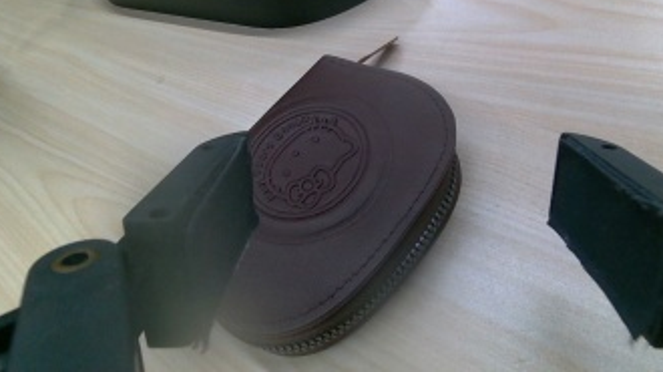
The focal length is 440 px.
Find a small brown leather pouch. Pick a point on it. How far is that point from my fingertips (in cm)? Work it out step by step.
Where the fingertips would meet: pixel (399, 155), depth ~ 11.2 cm
Small brown leather pouch: pixel (354, 165), depth ~ 15.1 cm
Ahead = object depth - fingertip depth = 15.1 - 11.2 = 3.9 cm
Right of the fingertips ~ -1.2 cm
Down from the fingertips ~ 0.6 cm
Distance = sqrt(ahead**2 + right**2 + down**2) = sqrt(3.9**2 + (-1.2)**2 + 0.6**2) = 4.1 cm
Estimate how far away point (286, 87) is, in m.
0.225
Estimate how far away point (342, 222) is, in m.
0.140
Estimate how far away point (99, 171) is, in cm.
22.9
